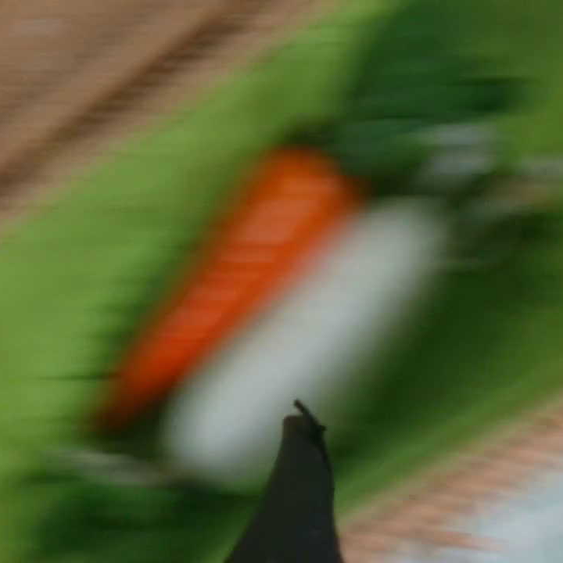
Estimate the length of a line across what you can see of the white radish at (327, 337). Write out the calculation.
Actual size ≈ 13.7 cm
Endpoints: (190, 474), (446, 221)
Apparent size = √((446 - 190)² + (474 - 221)²) = 360 px
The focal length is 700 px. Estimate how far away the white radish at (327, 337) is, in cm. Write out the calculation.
Depth = focal length × actual size / apparent size = 700 × 13.7 / 360 = 26.6 cm
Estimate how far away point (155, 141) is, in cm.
22.3
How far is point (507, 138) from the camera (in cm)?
25.6
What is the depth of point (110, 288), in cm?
27.8
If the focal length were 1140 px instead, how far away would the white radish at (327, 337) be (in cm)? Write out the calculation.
Depth = focal length × actual size / apparent size = 1140 × 13.7 / 360 = 43.4 cm
